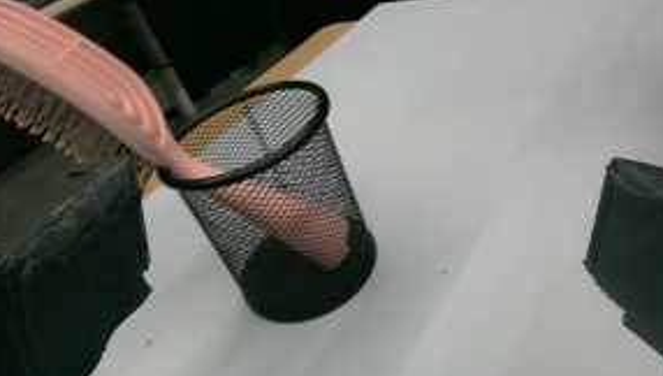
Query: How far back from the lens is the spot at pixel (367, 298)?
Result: 26.3 cm
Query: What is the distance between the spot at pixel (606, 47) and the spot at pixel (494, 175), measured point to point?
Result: 17.0 cm
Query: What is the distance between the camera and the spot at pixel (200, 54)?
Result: 235.5 cm
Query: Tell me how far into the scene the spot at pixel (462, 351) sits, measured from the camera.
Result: 22.0 cm
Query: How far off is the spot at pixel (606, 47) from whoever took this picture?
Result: 38.9 cm
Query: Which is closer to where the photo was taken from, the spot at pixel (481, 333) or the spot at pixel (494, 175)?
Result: the spot at pixel (481, 333)
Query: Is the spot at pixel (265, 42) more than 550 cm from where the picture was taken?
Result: no
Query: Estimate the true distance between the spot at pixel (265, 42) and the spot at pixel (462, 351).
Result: 255.2 cm
